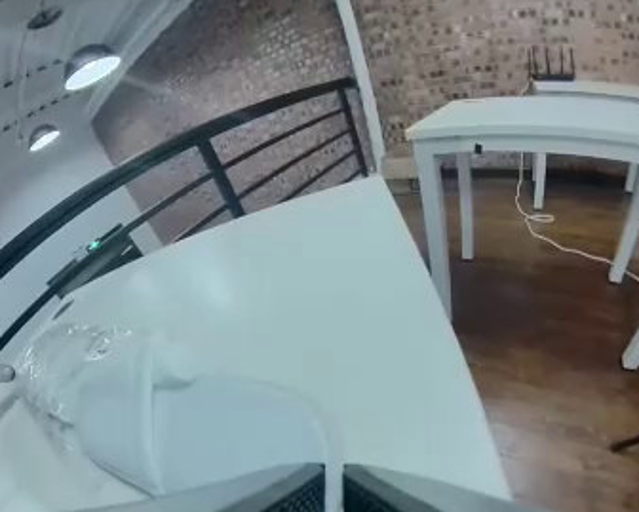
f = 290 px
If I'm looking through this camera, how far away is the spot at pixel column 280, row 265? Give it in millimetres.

Somewhere near 311 millimetres.

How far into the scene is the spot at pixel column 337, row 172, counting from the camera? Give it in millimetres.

It's about 2785 millimetres away.

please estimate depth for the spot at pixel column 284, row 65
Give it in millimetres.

That's 2500 millimetres.

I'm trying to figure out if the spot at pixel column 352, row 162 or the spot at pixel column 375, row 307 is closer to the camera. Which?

That's the spot at pixel column 375, row 307.

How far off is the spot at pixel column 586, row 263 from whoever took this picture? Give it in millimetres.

It's roughly 1079 millimetres from the lens.

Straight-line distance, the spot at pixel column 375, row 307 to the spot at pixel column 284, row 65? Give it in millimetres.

About 2927 millimetres.

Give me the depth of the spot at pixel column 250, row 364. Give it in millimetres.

Roughly 199 millimetres.

